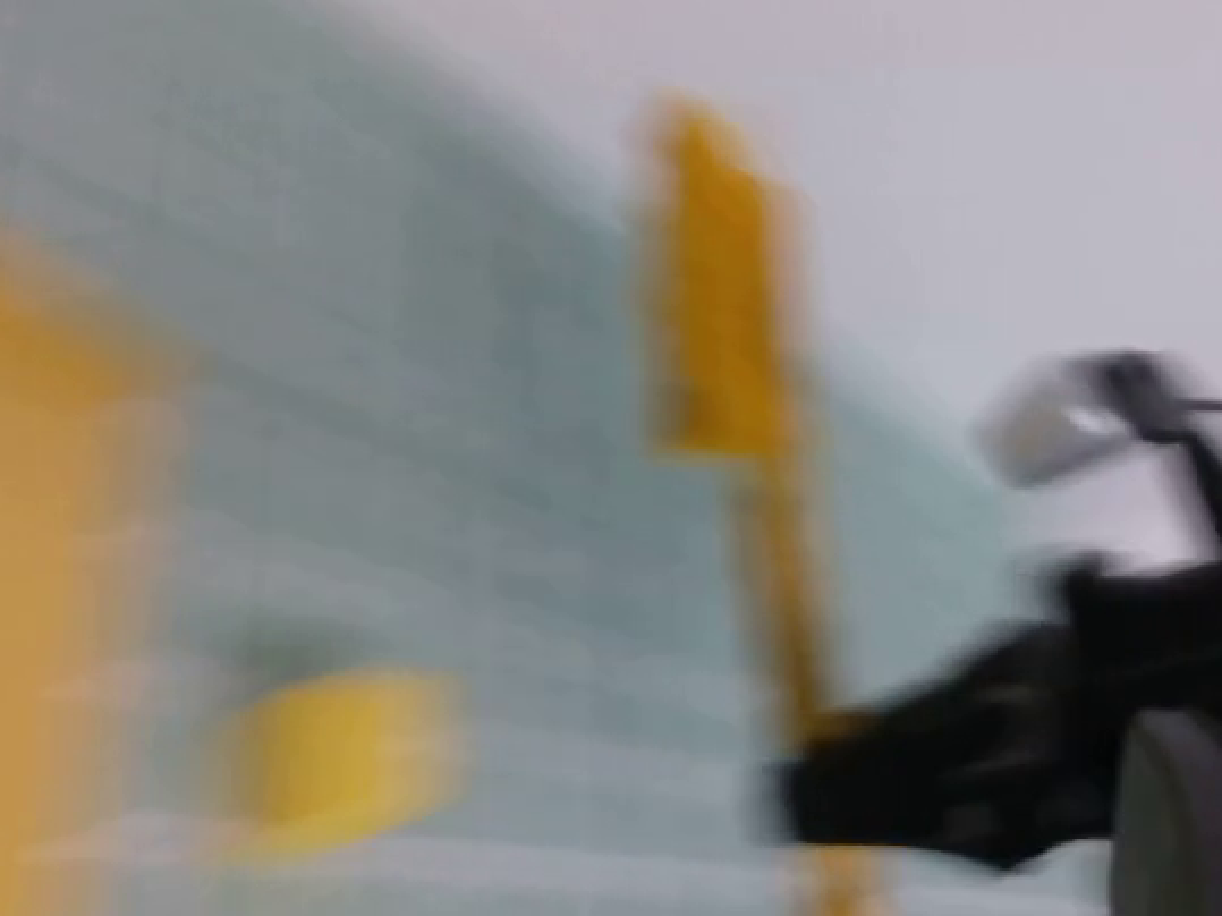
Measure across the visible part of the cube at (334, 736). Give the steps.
Physical size ≈ 5.6 cm
Edge pixels: (324, 677), (354, 842)
Size in pixels = √((354 − 324)² + (842 − 677)²) = 168 px
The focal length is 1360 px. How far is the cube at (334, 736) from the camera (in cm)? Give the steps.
Distance from the camera = focal length × physical size ÷ size in pixels = 1360 × 5.6 ÷ 168 = 45.3 cm
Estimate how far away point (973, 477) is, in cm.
94.5
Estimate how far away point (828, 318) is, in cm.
76.8
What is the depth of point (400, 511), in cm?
54.0
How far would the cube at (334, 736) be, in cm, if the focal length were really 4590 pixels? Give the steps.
Distance from the camera = focal length × physical size ÷ size in pixels = 4590 × 5.6 ÷ 168 = 153.0 cm
